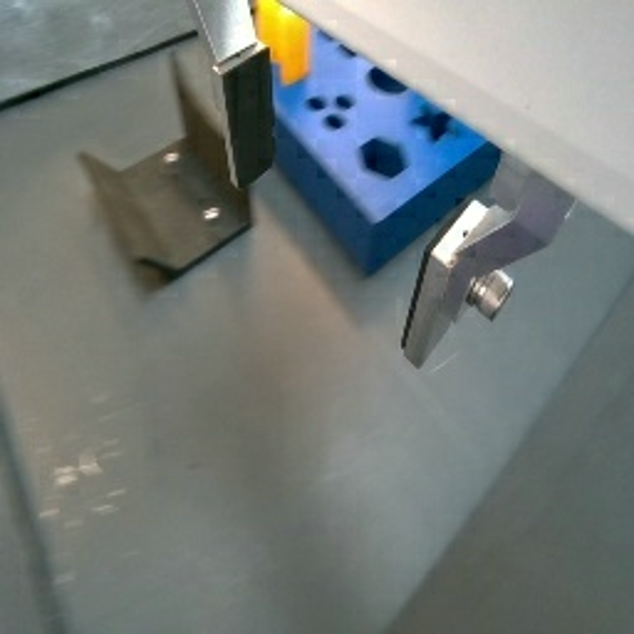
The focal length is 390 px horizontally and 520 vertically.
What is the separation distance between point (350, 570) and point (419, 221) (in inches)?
8.78

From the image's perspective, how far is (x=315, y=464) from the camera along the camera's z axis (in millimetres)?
262

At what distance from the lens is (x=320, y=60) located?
399mm

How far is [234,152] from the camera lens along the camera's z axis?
0.149 m

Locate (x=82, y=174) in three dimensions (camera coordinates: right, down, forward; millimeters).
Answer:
(-225, -106, 379)

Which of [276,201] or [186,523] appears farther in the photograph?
[276,201]

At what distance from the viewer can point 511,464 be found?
10.38 inches

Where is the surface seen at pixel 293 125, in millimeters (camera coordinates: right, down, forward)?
(-15, -129, 346)

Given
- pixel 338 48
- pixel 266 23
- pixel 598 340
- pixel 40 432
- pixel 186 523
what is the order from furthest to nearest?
pixel 338 48 → pixel 266 23 → pixel 598 340 → pixel 40 432 → pixel 186 523

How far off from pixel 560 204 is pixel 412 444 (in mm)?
207

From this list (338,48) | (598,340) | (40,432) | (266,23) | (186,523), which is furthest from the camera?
(338,48)

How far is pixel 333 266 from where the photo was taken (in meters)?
0.340

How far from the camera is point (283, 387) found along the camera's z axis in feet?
0.939

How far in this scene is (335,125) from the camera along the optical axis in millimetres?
363

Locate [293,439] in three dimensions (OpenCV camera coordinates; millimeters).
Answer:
(-11, 64, 269)

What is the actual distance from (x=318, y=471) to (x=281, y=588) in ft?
0.190

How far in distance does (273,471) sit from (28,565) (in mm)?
144

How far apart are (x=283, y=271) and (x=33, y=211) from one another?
0.238 m

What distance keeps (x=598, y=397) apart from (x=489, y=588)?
13.7 centimetres

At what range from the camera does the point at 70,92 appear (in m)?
0.438

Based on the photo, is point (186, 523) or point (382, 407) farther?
point (382, 407)

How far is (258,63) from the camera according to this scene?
0.438 ft
